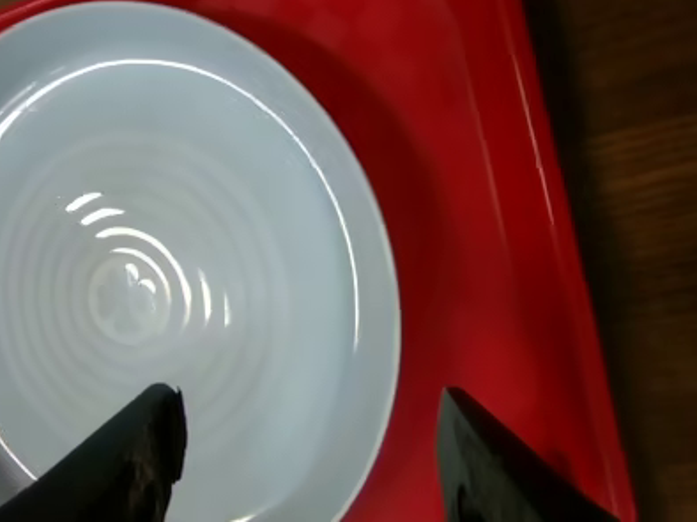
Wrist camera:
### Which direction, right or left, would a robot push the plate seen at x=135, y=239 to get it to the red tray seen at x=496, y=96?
right

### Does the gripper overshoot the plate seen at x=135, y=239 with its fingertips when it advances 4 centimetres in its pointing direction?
no

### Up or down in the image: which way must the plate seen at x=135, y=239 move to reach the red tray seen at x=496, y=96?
up

